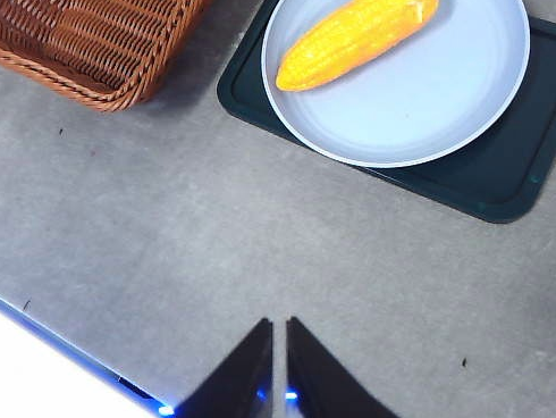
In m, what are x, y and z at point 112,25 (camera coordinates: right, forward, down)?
(-0.154, 0.480, -0.172)

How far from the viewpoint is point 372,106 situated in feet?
1.330

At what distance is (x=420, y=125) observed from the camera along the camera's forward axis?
392mm

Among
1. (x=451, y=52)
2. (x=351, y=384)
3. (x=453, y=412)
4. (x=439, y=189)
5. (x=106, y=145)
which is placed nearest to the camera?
(x=351, y=384)

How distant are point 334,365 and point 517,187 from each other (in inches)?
12.52

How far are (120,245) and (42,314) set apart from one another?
8.6cm

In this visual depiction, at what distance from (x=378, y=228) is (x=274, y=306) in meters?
0.098

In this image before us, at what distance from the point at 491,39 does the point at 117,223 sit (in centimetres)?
33.4

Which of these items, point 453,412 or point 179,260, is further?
point 179,260

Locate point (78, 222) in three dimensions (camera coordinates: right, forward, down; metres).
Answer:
(-0.172, 0.442, 0.011)

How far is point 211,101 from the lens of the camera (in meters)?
0.446

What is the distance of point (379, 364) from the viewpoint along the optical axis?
1.172ft

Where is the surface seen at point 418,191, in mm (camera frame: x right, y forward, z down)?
(104, 381, -13)

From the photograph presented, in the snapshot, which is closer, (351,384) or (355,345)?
(351,384)

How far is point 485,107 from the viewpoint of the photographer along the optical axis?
14.78 inches

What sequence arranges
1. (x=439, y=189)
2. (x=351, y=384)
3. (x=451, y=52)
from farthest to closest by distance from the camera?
(x=451, y=52) → (x=439, y=189) → (x=351, y=384)

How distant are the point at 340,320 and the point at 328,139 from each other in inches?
5.51

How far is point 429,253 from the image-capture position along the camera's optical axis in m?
0.370

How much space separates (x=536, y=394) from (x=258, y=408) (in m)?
0.307

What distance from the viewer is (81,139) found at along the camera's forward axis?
1.526ft

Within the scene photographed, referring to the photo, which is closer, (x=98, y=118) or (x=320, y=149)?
(x=320, y=149)

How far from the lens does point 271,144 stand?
422mm

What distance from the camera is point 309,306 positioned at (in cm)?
38.0
